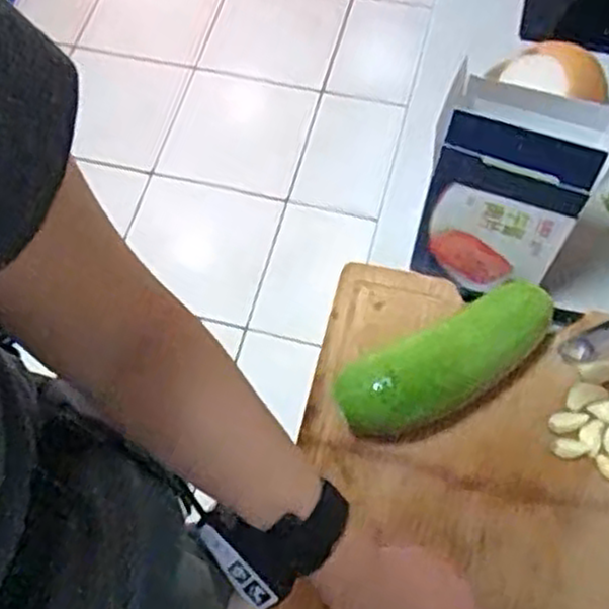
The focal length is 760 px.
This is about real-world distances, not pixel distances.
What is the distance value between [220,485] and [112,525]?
0.086 m

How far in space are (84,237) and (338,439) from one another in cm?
31.3

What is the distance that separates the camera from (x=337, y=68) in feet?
7.542

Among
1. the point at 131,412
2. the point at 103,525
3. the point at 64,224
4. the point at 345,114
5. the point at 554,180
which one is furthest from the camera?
the point at 345,114

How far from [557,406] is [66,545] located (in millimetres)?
384

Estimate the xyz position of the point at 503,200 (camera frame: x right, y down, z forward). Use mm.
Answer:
(146, -76, 572)

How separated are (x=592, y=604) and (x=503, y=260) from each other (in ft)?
0.881

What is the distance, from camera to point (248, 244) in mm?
1774

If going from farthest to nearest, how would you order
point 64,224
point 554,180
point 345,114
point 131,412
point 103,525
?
point 345,114 > point 554,180 > point 103,525 > point 131,412 > point 64,224

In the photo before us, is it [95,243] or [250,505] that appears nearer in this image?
[95,243]

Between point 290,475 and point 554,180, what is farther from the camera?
point 554,180

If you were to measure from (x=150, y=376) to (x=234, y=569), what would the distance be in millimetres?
145

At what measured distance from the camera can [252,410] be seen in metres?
0.431

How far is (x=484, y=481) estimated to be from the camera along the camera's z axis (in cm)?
59.3

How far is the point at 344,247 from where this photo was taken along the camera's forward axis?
5.607 ft

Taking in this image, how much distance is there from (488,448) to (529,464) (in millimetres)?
33

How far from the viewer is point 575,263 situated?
72.6 cm

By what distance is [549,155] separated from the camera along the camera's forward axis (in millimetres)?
505

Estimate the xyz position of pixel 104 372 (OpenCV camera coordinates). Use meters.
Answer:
(-0.108, 0.037, 0.407)

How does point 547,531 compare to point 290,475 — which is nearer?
point 290,475

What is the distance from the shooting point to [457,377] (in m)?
0.561

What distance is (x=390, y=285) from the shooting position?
669 millimetres

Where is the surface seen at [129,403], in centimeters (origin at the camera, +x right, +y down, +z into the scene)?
(-9.7, 5.5, 41.8)
